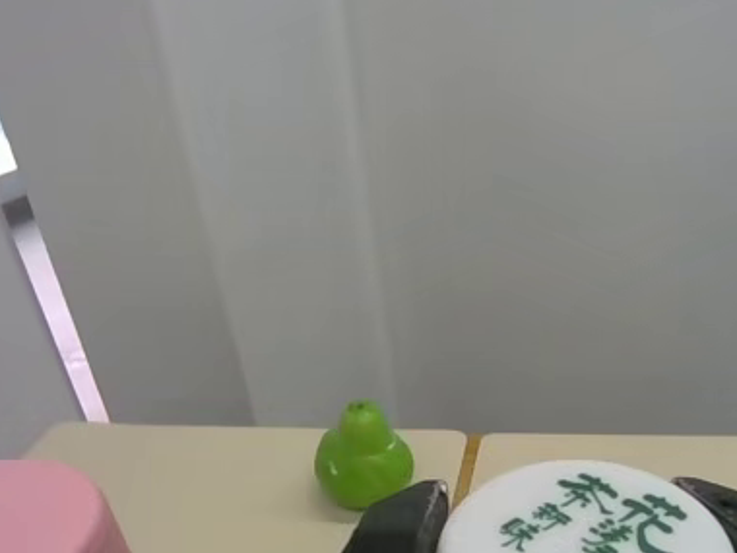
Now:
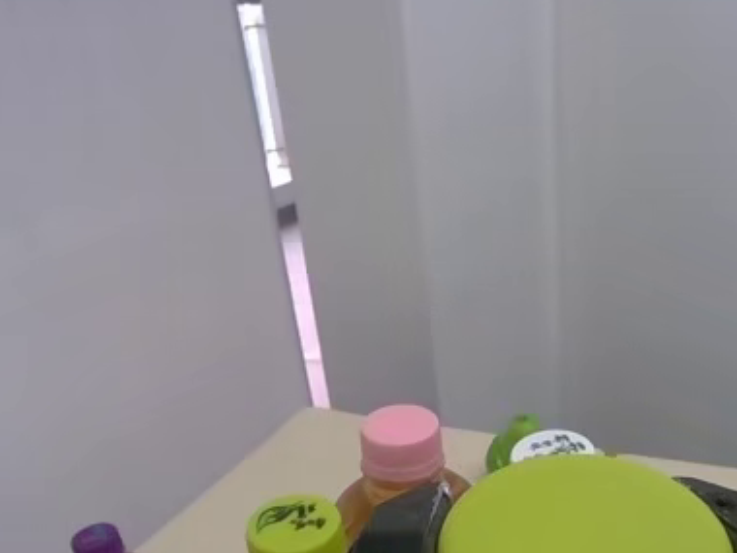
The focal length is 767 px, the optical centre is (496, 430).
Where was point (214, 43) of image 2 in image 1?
out of view
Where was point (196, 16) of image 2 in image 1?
out of view
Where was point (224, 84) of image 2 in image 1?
out of view
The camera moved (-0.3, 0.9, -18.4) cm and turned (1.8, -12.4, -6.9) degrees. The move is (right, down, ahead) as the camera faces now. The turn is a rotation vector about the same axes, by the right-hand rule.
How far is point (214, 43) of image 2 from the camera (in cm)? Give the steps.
In image 1: out of view, so can't triangulate
Depth by eye ≈ 80.6 cm
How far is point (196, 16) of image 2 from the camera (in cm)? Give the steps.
In image 1: out of view, so can't triangulate
Depth by eye ≈ 78.4 cm
